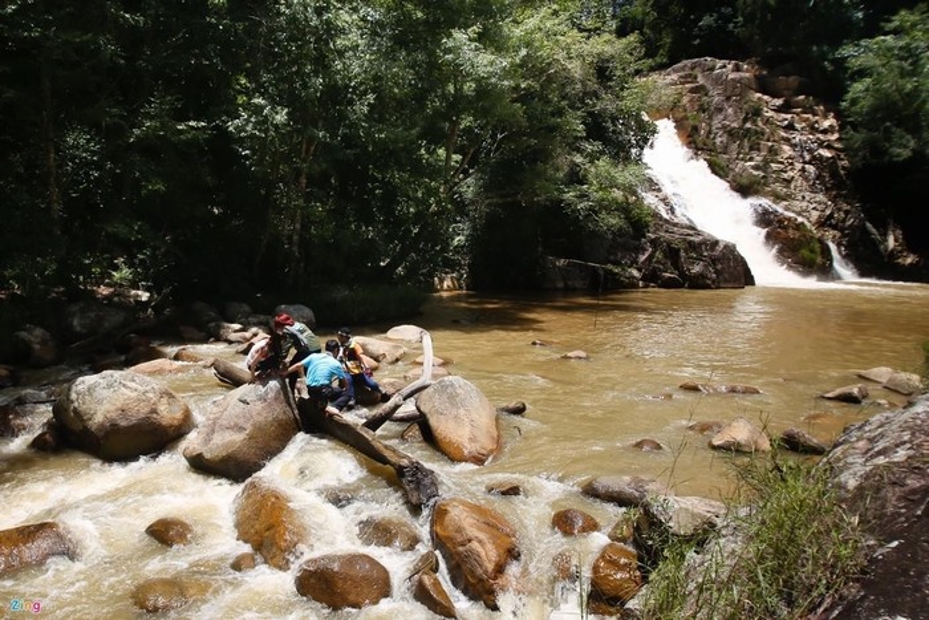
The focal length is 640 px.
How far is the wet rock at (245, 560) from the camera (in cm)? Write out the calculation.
Edges: (230, 563), (257, 563)
Real span ≈ 21.3 cm
Span in pixels = 257 - 230 = 27 px
Distance from the camera = focal length * real span / span in pixels = 640 * 21.3 / 27 = 504.9 cm
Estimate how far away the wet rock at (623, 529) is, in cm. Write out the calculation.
Edges: (626, 511), (626, 543)
Real span ≈ 26.9 cm
Span in pixels = 543 - 511 = 32 px
Distance from the camera = focal length * real span / span in pixels = 640 * 26.9 / 32 = 538.0 cm
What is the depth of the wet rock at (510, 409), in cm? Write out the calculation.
Edges: (498, 411), (526, 404)
Real span ≈ 38.7 cm
Span in pixels = sqrt((526 - 498)^2 + (411 - 404)^2) = 29 px
Distance from the camera = focal length * real span / span in pixels = 640 * 38.7 / 29 = 854.1 cm
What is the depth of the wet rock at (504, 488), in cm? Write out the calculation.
Edges: (486, 487), (521, 489)
Real span ≈ 34.7 cm
Span in pixels = sqrt((521 - 486)^2 + (489 - 487)^2) = 35 px
Distance from the camera = focal length * real span / span in pixels = 640 * 34.7 / 35 = 634.5 cm
